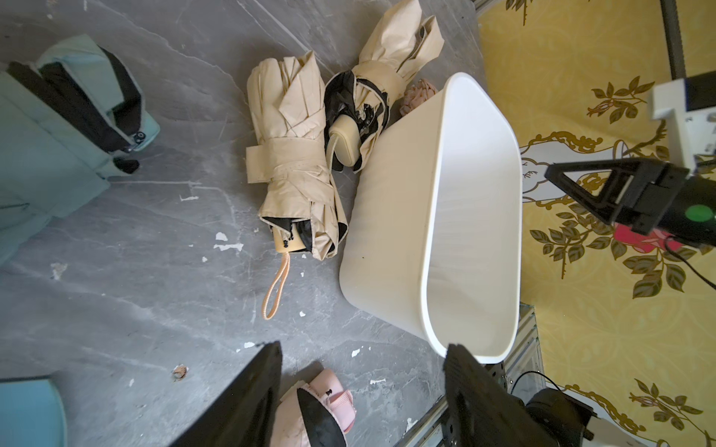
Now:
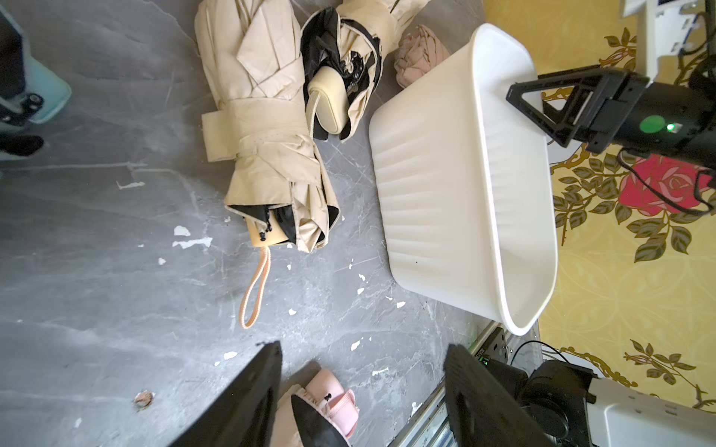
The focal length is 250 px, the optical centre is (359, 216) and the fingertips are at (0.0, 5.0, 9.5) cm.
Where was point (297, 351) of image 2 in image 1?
[304, 349]
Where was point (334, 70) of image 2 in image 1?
[350, 117]
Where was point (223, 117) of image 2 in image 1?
[262, 150]
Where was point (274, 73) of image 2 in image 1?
[304, 120]
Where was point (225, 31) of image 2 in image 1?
[271, 89]
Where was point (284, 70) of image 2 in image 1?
[311, 118]
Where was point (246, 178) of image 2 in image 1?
[277, 197]
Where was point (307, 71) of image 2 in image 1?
[328, 117]
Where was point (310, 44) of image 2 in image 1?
[331, 98]
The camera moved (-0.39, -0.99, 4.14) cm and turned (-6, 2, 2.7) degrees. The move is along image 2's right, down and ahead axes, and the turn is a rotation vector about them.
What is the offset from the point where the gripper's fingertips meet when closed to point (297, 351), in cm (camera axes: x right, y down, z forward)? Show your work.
In image 1: (304, 349)
Lens distortion: small
Corrected for the turn = (304, 349) rotated by (6, -2, -2.7) degrees = (303, 320)
Shift in y = 320 - 351 = -31 px
Pixels from centre = 320 - 216 = 104 px
Depth = (focal length × move down - pixels from centre × move ahead) / shift = (250 × (-0.99) - 104 × 4.14) / (-31) = (-247.5 - 430.56) / (-31) = -678.06 / (-31) = 21.9 cm
Right of the camera ≈ -5.5 cm
Down from the camera ≈ 11.0 cm
Offset = (right, down, depth) - fingertips = (-5.5, 11.0, 21.9) - (0.0, 5.0, 9.5) = (-5.5, 6.0, 12.4) cm
Would the fingertips close on that exact spot? no
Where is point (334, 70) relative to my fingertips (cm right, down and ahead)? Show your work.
In image 1: (350, 117)
Lens distortion: small, but non-square pixels can throw off triangulation
Depth by eye ≈ 21.5 cm
Right of the camera ≈ -2.2 cm
Down from the camera ≈ -11.8 cm
Offset = (right, down, depth) - fingertips = (-2.2, -11.8, 21.5) - (0.0, 5.0, 9.5) = (-2.2, -16.8, 12.0) cm
Would the fingertips close on that exact spot? no
